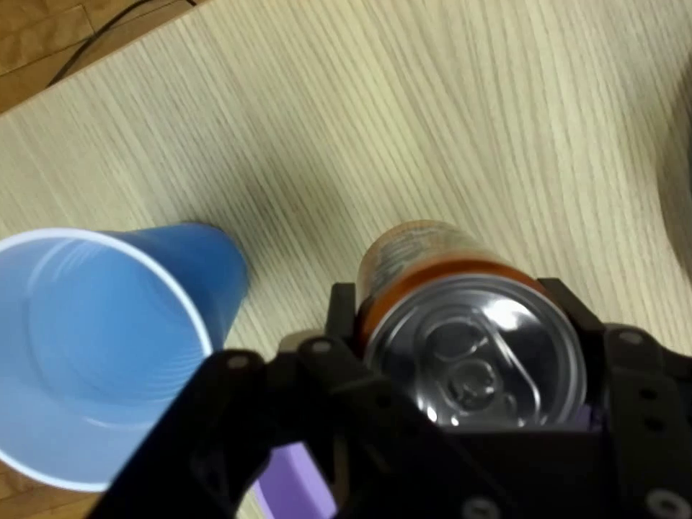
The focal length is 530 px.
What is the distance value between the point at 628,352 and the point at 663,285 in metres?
0.19

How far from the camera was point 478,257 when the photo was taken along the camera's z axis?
0.14 m

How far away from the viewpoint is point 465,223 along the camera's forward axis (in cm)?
27.2

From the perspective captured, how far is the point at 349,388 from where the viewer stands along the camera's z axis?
98 mm

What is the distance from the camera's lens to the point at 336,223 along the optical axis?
0.906 ft

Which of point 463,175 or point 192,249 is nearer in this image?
point 192,249

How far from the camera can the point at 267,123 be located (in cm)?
26.5

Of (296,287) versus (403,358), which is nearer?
(403,358)

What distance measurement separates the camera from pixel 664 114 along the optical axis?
0.25 metres

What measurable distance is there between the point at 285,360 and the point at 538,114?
19.6cm

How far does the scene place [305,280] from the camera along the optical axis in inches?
11.23

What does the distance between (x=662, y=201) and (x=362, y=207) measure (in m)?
0.15

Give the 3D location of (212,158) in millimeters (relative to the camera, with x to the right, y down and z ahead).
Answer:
(-69, -52, 272)

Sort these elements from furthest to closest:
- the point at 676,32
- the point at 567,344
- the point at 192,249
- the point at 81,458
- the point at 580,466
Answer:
the point at 676,32 → the point at 192,249 → the point at 81,458 → the point at 567,344 → the point at 580,466

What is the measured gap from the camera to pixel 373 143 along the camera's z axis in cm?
26.5

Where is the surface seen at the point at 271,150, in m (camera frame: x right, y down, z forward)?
(-0.038, -0.056, 0.269)

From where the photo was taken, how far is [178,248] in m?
0.21

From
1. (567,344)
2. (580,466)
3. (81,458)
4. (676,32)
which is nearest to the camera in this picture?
(580,466)

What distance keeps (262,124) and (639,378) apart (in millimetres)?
214

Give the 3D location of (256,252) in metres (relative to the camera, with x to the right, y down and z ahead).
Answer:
(-0.048, -0.004, 0.283)

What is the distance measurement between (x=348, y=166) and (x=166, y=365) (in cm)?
13.1

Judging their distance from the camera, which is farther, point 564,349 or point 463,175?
point 463,175
